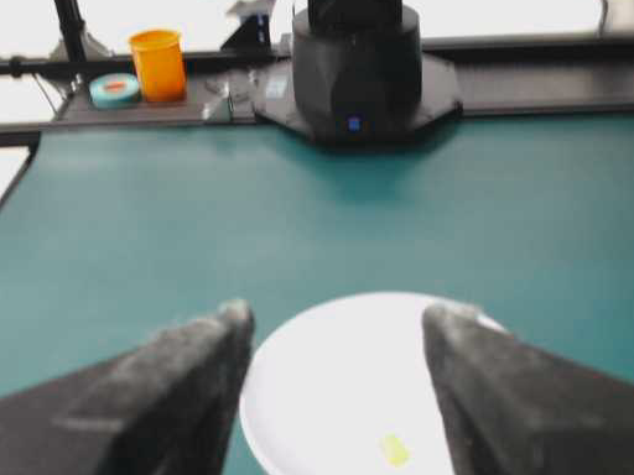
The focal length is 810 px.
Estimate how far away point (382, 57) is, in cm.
71.2
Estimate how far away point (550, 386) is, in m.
0.104
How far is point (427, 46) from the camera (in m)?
0.904
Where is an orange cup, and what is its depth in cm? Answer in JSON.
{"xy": [155, 47], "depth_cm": 84.5}
